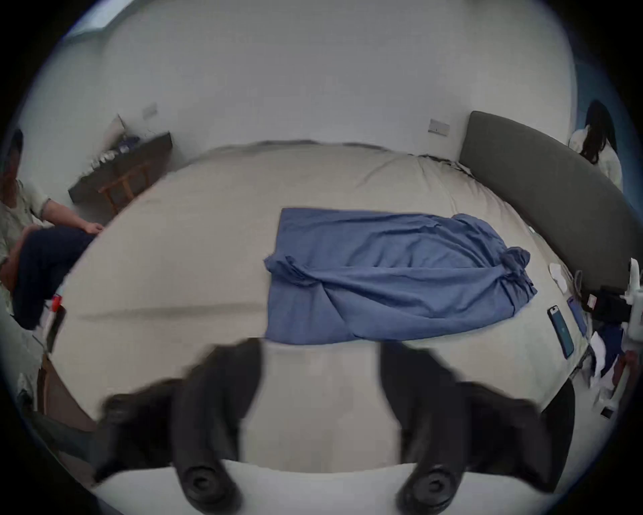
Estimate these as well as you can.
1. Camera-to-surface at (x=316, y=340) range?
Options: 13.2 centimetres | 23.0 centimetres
23.0 centimetres
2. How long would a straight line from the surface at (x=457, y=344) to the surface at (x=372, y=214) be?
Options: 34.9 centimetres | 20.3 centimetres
34.9 centimetres
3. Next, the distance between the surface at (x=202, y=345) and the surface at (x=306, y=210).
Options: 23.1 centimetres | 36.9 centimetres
36.9 centimetres
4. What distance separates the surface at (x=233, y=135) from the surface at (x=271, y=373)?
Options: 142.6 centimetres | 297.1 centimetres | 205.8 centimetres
142.6 centimetres
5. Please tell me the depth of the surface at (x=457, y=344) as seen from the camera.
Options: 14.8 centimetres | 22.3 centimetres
22.3 centimetres
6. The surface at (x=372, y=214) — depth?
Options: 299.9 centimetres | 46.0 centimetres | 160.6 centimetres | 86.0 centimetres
46.0 centimetres
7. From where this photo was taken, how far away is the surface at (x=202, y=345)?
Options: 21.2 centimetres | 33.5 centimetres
21.2 centimetres
